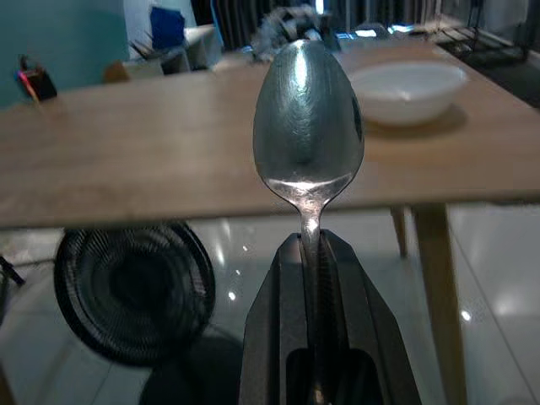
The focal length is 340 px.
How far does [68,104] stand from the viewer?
84.9 cm

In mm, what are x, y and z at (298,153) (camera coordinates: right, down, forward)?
(10, -15, 119)

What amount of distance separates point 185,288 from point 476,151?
0.522 m

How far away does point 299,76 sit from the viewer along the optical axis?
0.400 feet

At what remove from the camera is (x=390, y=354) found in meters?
0.067

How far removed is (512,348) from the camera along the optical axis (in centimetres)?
83.7

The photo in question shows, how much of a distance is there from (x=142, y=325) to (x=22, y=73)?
741mm

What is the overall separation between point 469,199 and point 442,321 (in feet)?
0.899

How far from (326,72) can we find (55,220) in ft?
1.210

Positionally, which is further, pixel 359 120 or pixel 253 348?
pixel 359 120

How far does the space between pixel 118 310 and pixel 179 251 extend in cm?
17.1

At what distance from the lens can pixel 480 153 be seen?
360 mm

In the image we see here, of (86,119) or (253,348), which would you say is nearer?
(253,348)

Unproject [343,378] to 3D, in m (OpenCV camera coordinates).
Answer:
(0.015, 0.036, 0.068)

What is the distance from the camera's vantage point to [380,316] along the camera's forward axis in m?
0.076

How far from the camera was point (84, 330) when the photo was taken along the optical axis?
2.133 ft

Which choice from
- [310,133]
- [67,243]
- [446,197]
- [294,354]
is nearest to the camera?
[294,354]

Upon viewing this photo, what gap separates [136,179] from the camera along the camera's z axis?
16.34 inches

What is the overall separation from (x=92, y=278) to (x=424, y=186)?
61.2 cm

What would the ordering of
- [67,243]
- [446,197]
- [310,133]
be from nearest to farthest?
[310,133]
[446,197]
[67,243]

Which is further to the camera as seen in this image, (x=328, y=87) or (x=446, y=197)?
(x=446, y=197)

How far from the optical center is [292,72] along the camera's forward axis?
12.3 cm

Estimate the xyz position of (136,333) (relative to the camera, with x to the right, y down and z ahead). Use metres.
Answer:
(-0.257, 0.261, 0.656)
